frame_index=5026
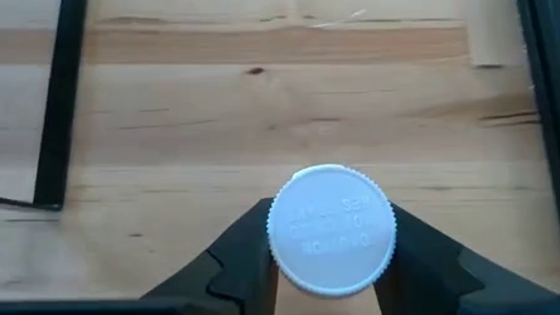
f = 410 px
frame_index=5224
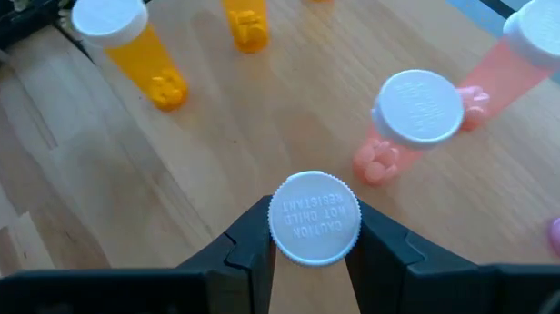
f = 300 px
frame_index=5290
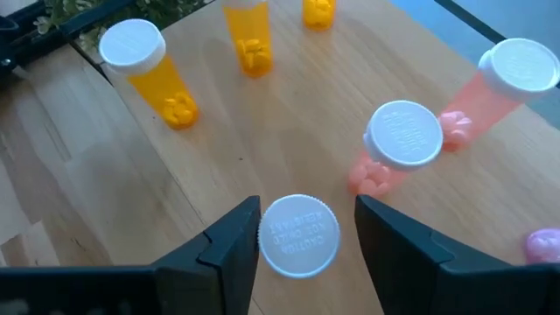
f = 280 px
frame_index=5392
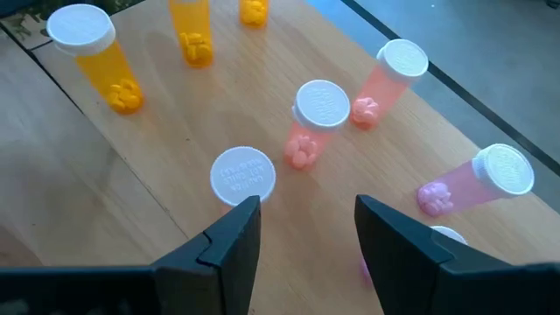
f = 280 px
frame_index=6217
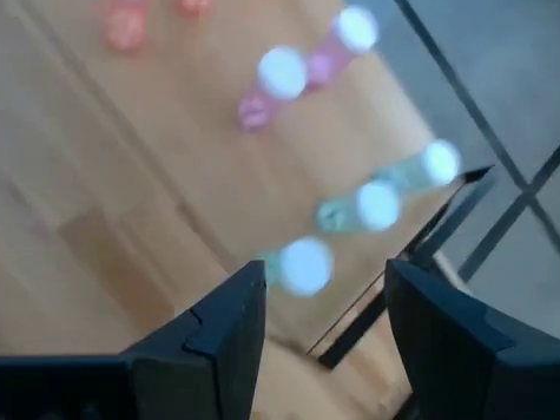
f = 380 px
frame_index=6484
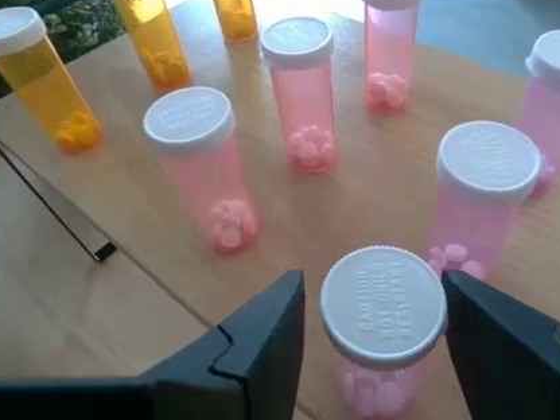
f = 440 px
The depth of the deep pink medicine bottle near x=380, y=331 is 84 millimeters.
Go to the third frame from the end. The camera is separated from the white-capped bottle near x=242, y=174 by 114 millimeters.
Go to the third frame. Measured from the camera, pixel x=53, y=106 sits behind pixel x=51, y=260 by 68 millimeters.
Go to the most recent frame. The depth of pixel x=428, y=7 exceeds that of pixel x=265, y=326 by 2077 millimeters.
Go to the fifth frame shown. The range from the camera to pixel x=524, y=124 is 1840 millimeters.
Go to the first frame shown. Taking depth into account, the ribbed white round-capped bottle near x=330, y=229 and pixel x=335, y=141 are 97 millimeters apart.
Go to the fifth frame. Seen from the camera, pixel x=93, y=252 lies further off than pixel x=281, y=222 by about 91 millimeters.
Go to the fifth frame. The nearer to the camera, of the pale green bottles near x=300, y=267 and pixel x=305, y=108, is the pale green bottles near x=300, y=267.
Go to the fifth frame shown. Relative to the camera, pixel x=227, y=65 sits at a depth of 257 millimeters.
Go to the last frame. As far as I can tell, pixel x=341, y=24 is 271 millimeters from the camera.
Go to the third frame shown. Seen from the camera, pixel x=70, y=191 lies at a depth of 317 millimeters.
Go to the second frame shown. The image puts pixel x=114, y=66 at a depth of 179 millimeters.
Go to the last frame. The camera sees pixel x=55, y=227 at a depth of 405 millimeters.
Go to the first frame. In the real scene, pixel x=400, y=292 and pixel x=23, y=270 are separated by 143 millimeters, point to point.
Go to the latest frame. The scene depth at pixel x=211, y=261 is 177 millimeters.
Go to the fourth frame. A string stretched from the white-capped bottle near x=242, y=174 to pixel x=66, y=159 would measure 299 millimeters.
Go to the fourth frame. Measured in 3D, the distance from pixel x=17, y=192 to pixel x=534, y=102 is 2245 millimeters.
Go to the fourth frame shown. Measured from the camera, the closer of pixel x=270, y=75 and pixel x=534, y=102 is pixel x=270, y=75.
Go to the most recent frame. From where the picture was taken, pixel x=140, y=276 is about 359 millimeters away.
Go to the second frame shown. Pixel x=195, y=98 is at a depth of 168 millimeters.
